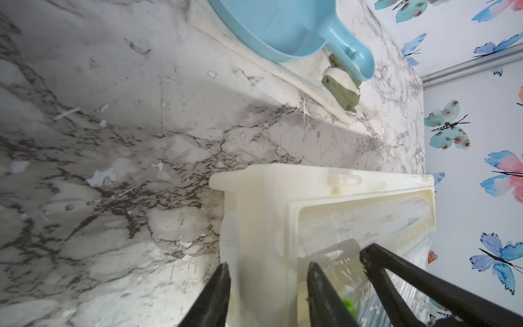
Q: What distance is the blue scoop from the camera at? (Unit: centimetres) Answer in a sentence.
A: Relative to the camera, the blue scoop sits at a depth of 18.4 cm.
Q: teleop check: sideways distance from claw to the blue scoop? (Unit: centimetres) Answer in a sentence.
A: I need to move sideways to line up with the blue scoop, and the move is 2.3 cm right.
